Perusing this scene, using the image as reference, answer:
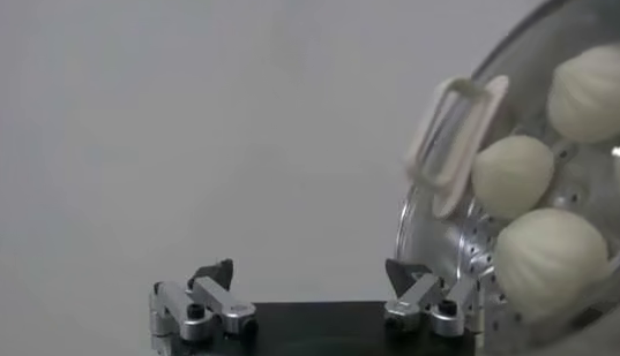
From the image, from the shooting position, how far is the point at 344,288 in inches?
22.51

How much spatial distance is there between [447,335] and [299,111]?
446 millimetres

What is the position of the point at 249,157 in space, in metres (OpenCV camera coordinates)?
(-0.090, -0.031, 0.559)

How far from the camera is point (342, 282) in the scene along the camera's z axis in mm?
571

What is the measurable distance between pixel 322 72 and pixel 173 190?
283mm

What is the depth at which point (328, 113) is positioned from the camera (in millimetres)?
569

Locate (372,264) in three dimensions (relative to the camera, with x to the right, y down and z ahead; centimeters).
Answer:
(9.3, 13.0, 57.6)

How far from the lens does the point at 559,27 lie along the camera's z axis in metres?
0.315

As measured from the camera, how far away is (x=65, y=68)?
53.5 cm

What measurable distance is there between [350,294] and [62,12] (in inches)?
23.54

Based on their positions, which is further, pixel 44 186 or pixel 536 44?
pixel 44 186

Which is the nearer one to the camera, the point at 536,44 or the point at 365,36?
the point at 536,44

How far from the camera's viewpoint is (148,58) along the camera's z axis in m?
0.546

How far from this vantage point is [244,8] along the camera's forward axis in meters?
0.560

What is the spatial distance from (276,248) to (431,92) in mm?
331

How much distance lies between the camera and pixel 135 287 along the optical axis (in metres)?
0.543

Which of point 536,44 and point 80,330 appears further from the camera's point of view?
point 80,330
